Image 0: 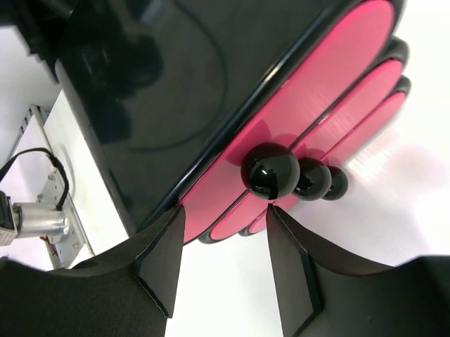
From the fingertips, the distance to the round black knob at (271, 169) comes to 36 mm.
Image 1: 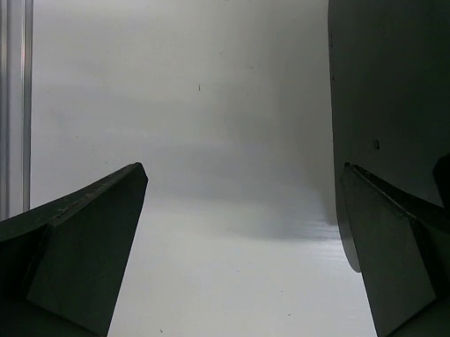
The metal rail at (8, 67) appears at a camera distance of 252 mm.
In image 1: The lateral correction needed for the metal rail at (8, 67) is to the left.
